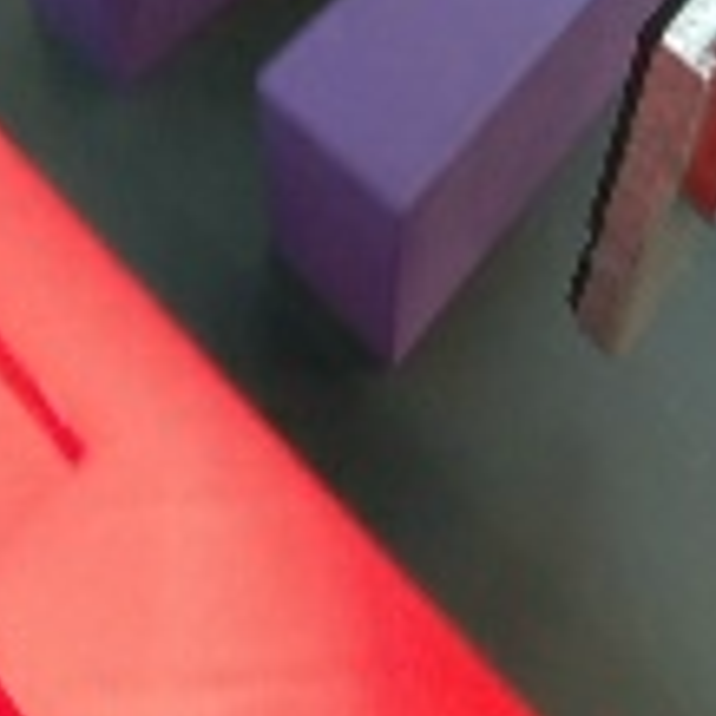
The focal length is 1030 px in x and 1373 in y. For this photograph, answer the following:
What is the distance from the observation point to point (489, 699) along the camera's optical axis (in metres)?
0.092

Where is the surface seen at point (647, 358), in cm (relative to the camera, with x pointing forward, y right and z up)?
(17.2, 4.8, 0.0)

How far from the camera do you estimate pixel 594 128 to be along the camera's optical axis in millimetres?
194

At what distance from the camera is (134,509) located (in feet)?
0.324

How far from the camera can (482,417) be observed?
167mm

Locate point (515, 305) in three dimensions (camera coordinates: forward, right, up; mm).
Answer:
(176, 27, 7)

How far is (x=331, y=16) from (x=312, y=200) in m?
0.023

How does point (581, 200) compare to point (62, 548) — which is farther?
point (581, 200)

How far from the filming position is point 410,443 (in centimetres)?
16.5

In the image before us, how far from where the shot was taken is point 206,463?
0.332 feet

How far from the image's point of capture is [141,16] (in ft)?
0.623

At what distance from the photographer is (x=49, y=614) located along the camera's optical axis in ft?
0.310

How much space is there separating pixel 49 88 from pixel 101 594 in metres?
0.121

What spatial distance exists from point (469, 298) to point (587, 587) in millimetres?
42

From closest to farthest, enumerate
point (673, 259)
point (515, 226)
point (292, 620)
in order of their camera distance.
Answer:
1. point (292, 620)
2. point (673, 259)
3. point (515, 226)

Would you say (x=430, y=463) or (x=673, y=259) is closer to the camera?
(x=673, y=259)

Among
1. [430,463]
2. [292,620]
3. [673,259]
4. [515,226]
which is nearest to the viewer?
[292,620]

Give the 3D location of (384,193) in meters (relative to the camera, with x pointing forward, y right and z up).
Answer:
(0.148, 0.004, 0.018)

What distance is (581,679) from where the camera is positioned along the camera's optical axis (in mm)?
149

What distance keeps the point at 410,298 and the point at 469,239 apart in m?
0.015

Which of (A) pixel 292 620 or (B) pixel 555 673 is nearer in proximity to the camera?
(A) pixel 292 620

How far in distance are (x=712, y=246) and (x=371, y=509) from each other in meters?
0.072

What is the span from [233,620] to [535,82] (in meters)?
0.094
